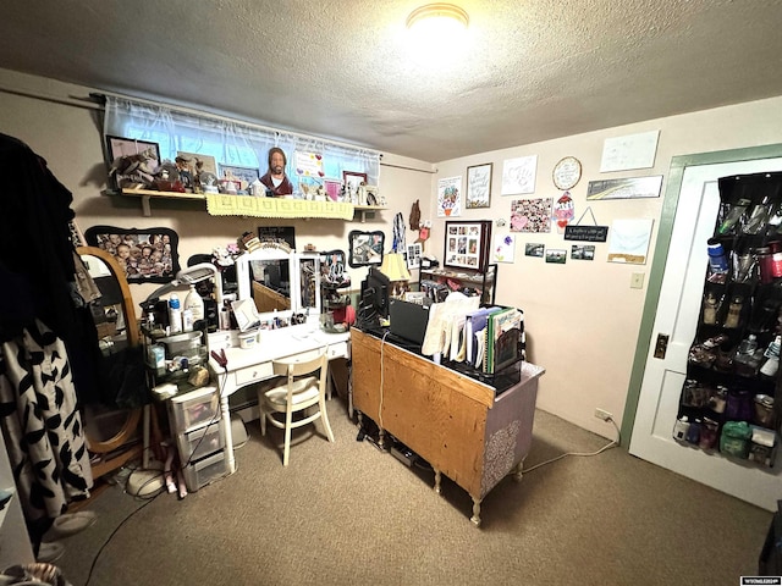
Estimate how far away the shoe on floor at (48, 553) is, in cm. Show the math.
Endpoints: (37, 552), (64, 552)
Real size ~ 12.1 cm
Apparent size = 64 - 37 = 27 px
Focal length ~ 300 px
Distance from the camera = focal length * real size / apparent size = 300 * 12.1 / 27 = 134.4 cm
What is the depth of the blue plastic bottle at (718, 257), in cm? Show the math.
Endpoints: (713, 238), (719, 273)
Real size ~ 19.7 cm
Apparent size = sqrt((719 - 713)**2 + (273 - 238)**2) = 36 px
Distance from the camera = focal length * real size / apparent size = 300 * 19.7 / 36 = 164.2 cm
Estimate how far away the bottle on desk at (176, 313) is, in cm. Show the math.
Endpoints: (173, 293), (176, 333)
Real size ~ 23.7 cm
Apparent size = sqrt((176 - 173)**2 + (333 - 293)**2) = 40 px
Distance from the camera = focal length * real size / apparent size = 300 * 23.7 / 40 = 177.8 cm
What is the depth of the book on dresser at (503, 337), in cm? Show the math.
Endpoints: (504, 308), (498, 372)
Real size ~ 31.5 cm
Apparent size = sqrt((504 - 498)**2 + (372 - 308)**2) = 64 px
Distance from the camera = focal length * real size / apparent size = 300 * 31.5 / 64 = 147.7 cm
